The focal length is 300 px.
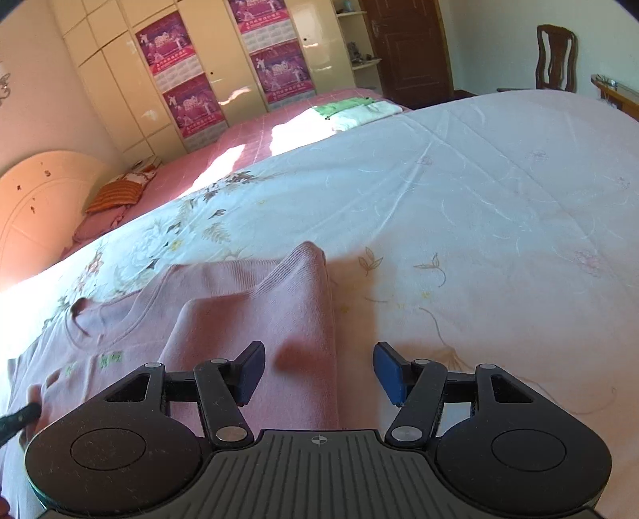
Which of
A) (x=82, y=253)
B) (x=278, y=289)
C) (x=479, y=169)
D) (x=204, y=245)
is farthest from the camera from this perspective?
(x=82, y=253)

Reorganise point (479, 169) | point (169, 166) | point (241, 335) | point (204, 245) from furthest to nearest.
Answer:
point (169, 166), point (204, 245), point (479, 169), point (241, 335)

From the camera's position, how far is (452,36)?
2035mm

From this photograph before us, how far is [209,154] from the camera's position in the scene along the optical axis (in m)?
1.528

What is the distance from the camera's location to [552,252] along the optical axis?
6.29 inches

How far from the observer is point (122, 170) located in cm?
193.5

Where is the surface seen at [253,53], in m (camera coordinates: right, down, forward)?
(-0.490, -1.635, 1.715)

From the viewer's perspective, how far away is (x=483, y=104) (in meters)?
0.332

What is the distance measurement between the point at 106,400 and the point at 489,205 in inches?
10.23

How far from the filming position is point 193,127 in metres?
2.006

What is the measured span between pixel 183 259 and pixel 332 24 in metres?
2.324

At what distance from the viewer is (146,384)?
0.077 meters

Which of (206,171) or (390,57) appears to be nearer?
(206,171)

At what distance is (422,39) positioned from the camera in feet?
6.768

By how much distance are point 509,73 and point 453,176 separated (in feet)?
8.459

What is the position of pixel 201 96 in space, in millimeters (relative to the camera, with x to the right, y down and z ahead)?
(-901, -1368, 1861)

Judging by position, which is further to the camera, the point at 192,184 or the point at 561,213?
the point at 192,184

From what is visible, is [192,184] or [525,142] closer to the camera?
[525,142]

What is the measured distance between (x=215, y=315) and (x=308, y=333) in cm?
6.2

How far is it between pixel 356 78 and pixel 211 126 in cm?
126.8

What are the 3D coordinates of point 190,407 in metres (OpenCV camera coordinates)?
(-0.074, 0.075, 0.147)

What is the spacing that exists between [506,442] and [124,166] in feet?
8.943

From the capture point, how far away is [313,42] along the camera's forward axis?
5.698ft
